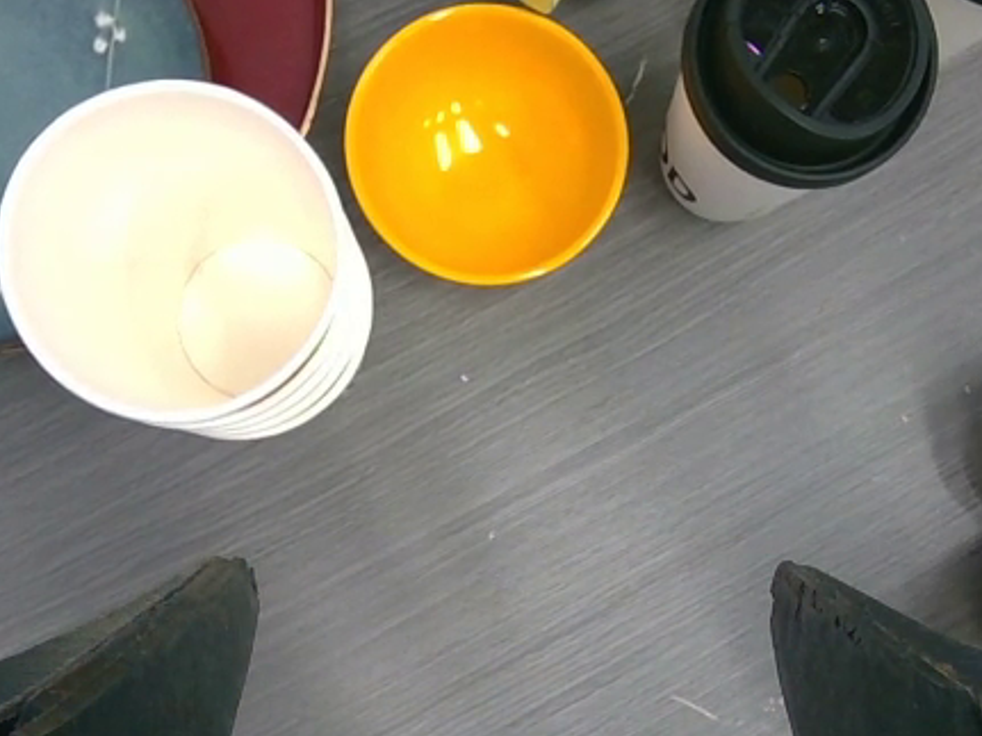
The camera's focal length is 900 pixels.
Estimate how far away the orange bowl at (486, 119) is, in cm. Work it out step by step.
Physical span ≈ 11.0 cm
Opposite edges: (386, 43), (586, 243)
Span in pixels = √((586 - 386)² + (243 - 43)²) = 283 px
Depth = focal length × physical span / span in pixels = 900 × 11.0 / 283 = 35.0 cm
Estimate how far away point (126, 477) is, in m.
0.40
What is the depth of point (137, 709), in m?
0.10
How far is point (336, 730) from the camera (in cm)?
40.7
